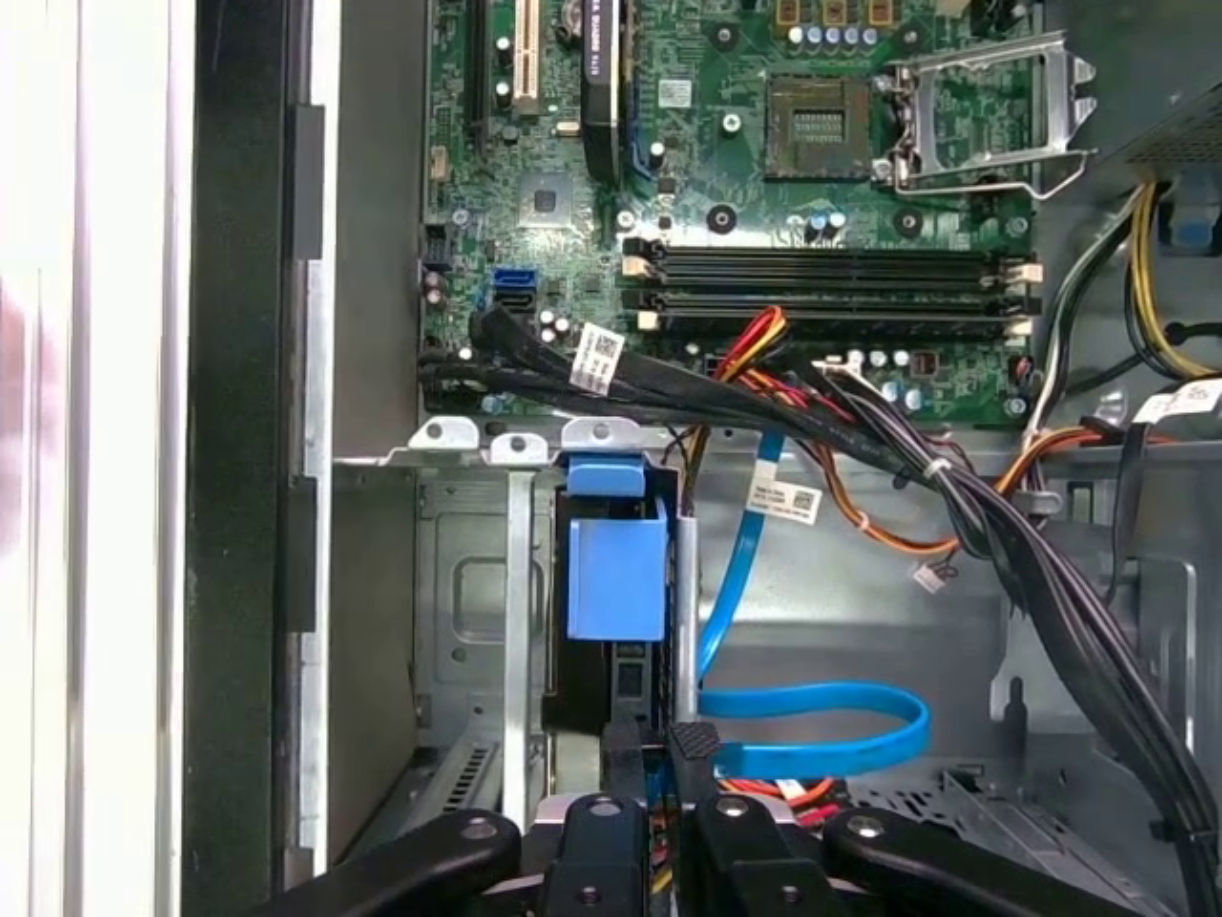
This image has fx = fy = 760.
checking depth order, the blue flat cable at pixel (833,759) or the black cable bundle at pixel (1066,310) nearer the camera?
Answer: The blue flat cable.
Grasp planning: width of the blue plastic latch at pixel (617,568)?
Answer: 0.021 meters.
